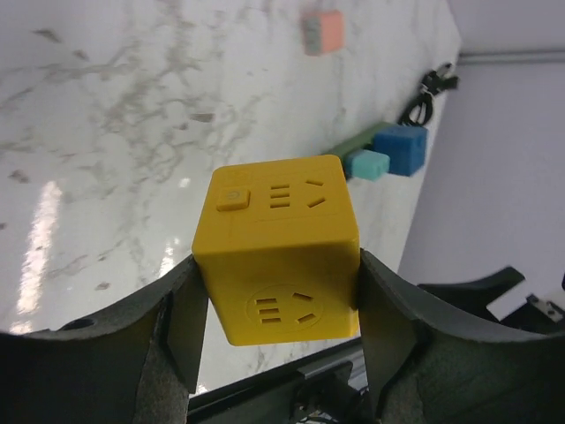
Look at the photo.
1. Please compare the surface at (x=55, y=374) and the surface at (x=66, y=59) and say which is nearer to the camera. Tell me briefly.
The surface at (x=55, y=374) is closer to the camera.
2. Is the separation between the surface at (x=524, y=47) and the camera under 370 millimetres? Yes or no?
No
3. Is the surface at (x=429, y=394) nearer the camera than the surface at (x=255, y=87), or is it the reverse? Tell me briefly.
The surface at (x=429, y=394) sits closer.
4. What's the distance to the surface at (x=302, y=32) from the camera position? Tell me briefly.
It's 387 millimetres away.
5. Is the camera more than 170 millimetres away from the surface at (x=106, y=140)? Yes or no?
Yes
6. For the log: distance between the surface at (x=429, y=394) and the surface at (x=66, y=59)? Tell me briefly.
Just about 271 millimetres.
7. I want to know how far the surface at (x=255, y=87) is from the surface at (x=55, y=374). Tell me briefly.
~341 millimetres
8. How far does the surface at (x=106, y=140) sit from the surface at (x=302, y=32)? Tell me briefly.
250 millimetres or so.
